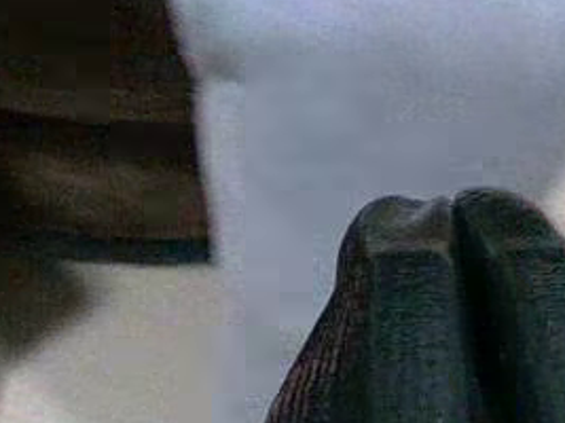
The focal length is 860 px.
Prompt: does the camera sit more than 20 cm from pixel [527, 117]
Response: Yes

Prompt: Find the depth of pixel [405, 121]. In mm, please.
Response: 453 mm

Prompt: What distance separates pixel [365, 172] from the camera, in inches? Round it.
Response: 18 in

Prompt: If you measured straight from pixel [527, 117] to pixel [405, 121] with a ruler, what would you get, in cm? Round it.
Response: 8 cm

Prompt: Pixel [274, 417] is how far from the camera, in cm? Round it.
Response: 7 cm

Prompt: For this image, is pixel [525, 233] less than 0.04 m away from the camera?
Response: No

